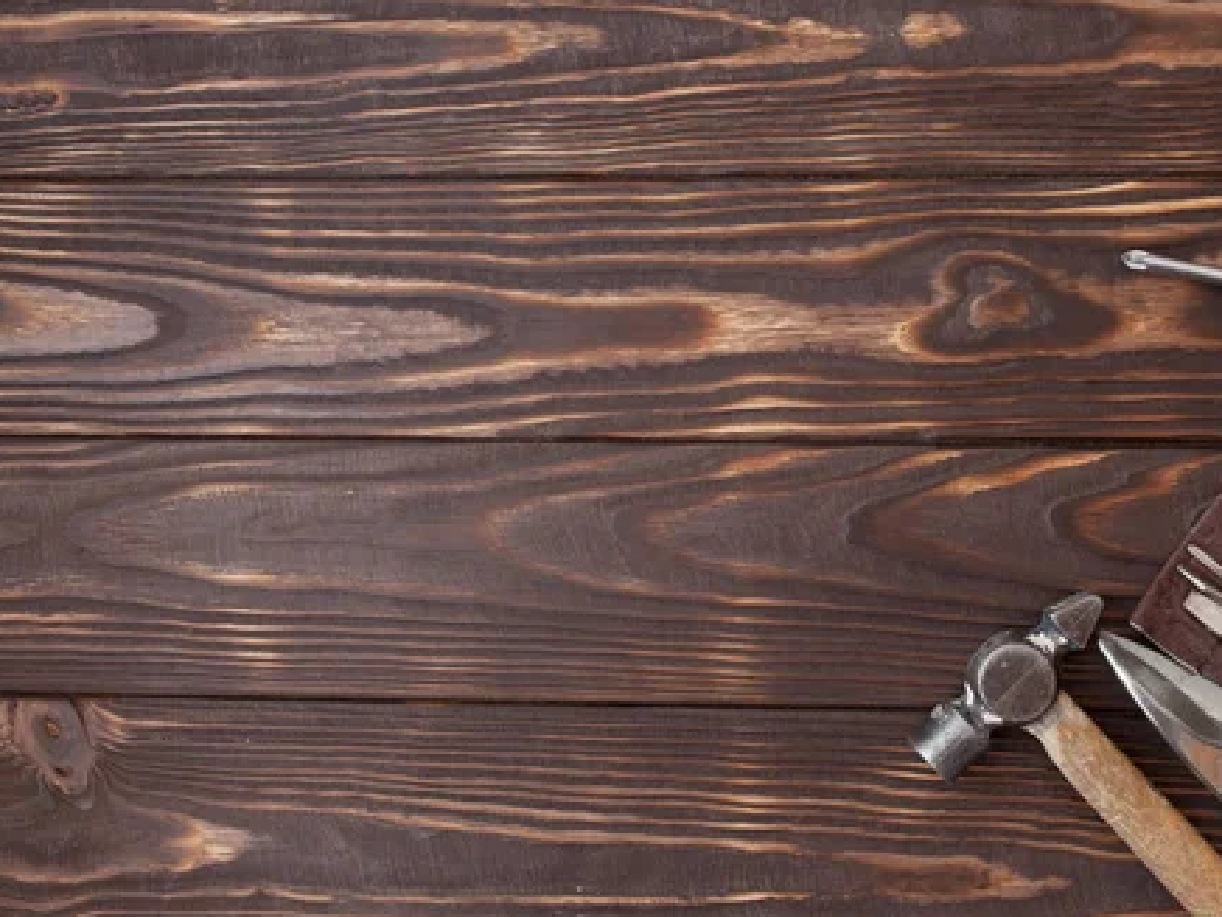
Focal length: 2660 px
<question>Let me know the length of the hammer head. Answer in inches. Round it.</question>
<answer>Around 3 in, longest side.</answer>
